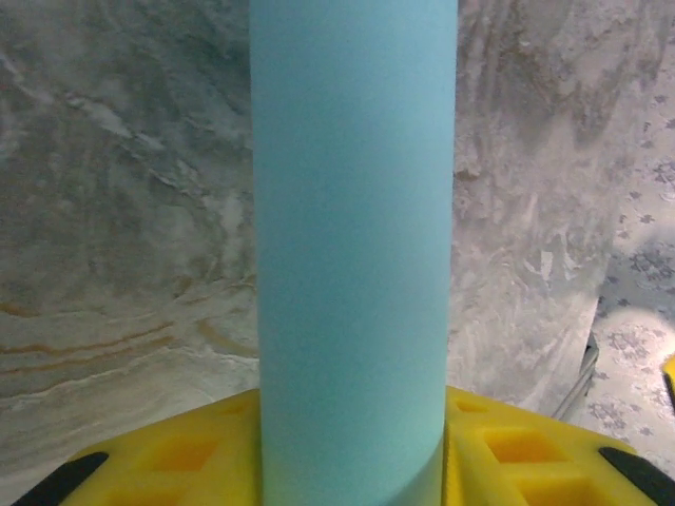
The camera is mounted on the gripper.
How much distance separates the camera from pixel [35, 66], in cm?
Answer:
I'd say 6.5 cm.
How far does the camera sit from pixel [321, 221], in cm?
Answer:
Its depth is about 5.8 cm.
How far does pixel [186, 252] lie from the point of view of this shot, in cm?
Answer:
Somewhere near 9.1 cm.
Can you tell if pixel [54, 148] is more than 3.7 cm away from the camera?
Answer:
yes
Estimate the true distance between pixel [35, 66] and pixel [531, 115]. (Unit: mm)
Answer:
~207 mm
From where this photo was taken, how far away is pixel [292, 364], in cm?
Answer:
Pixel [292, 364] sits about 6.2 cm away.
